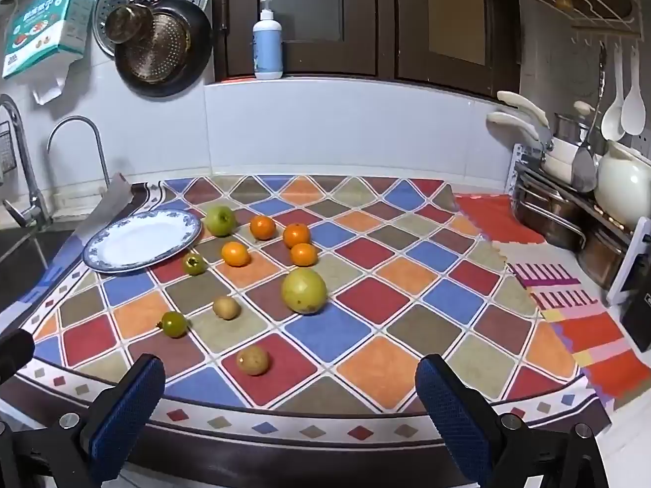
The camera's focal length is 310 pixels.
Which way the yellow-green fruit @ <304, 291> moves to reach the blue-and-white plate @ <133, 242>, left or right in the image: left.
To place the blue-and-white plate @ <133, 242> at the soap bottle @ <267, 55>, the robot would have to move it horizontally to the right in the image.
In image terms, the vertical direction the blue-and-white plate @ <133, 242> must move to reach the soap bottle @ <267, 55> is up.
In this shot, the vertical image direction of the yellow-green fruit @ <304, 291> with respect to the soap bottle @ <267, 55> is down.
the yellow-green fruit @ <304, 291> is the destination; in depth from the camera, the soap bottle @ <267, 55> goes closer
